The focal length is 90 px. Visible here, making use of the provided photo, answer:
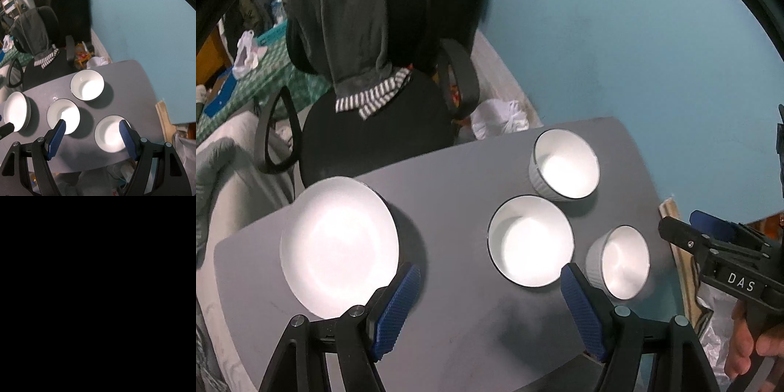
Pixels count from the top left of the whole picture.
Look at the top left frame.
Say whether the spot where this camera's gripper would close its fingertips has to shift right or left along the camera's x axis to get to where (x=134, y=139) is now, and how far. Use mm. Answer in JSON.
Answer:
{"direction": "right", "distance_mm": 41}

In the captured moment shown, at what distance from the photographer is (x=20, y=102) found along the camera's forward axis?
0.300 m

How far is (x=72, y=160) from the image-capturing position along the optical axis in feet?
0.866

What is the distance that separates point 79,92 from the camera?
0.307 m

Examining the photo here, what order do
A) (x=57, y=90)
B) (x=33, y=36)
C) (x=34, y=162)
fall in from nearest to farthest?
(x=34, y=162)
(x=57, y=90)
(x=33, y=36)

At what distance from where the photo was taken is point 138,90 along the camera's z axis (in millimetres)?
337

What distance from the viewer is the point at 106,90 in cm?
33.5

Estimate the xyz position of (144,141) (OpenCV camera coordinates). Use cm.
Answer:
(4.4, 4.0, 7.2)

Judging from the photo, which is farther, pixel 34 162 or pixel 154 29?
pixel 154 29

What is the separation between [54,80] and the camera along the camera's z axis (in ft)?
1.125

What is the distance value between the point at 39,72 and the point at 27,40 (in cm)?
30.6

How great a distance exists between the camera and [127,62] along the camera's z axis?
0.370 meters

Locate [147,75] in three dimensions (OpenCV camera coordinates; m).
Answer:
(0.215, -0.094, 0.350)

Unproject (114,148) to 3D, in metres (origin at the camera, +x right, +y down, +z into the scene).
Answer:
(0.051, 0.150, 0.246)

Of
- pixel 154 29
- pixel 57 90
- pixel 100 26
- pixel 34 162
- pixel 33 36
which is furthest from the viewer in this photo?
pixel 100 26

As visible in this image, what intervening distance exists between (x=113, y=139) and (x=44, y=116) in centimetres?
26.3

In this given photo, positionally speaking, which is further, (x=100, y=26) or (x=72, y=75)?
(x=100, y=26)

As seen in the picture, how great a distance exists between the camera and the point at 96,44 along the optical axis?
91.7cm

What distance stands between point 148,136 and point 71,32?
43.82 inches

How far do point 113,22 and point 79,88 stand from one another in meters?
0.447

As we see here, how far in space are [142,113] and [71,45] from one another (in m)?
0.511

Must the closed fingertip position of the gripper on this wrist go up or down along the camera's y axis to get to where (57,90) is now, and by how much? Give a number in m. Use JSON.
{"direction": "up", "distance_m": 0.065}

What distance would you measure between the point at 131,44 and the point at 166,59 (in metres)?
0.215

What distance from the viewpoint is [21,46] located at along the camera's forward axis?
47.3 cm

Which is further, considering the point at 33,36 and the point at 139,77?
the point at 33,36

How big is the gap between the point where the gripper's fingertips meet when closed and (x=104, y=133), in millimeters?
179

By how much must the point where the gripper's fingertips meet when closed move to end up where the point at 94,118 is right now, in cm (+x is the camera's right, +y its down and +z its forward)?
(-0.6, 3.3, 17.9)
